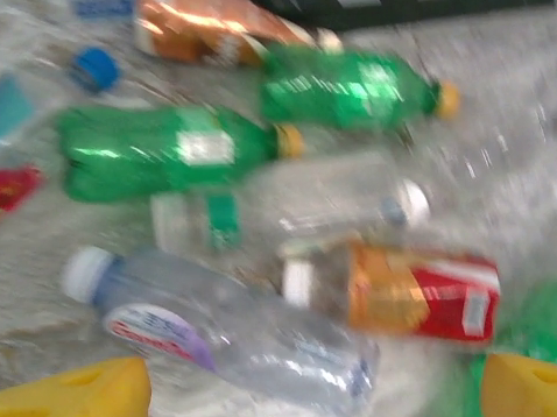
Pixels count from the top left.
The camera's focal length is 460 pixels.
Drawing a vertical line through the white cap located at x=85, y=268, how many of the yellow cap located at x=448, y=105 and the white cap located at x=85, y=268 lie strictly to its right in the picture: one or none?
A) none
B) one
Answer: B
Is it correct to say that the yellow cap located at x=448, y=105 sits nearer to the camera than the white cap located at x=85, y=268?
A) yes
B) no
Answer: B
To drag the yellow cap located at x=448, y=105 away from the white cap located at x=85, y=268, should I pull it rightward in the picture?
A) yes
B) no
Answer: A
After rotating the image 180 degrees, would the white cap located at x=85, y=268 be shown higher than the green bottle located at x=124, y=154?
A) yes
B) no
Answer: A
Would recording the width of the white cap located at x=85, y=268 in place of the width of the green bottle located at x=124, y=154 overestimate or underestimate the true width of the green bottle located at x=124, y=154?
A) underestimate
B) overestimate
Answer: A
Suppose a gap were cut just big enough for the green bottle located at x=124, y=154 to drop through. Could the white cap located at x=85, y=268 be dropped through it?
A) yes
B) no
Answer: A
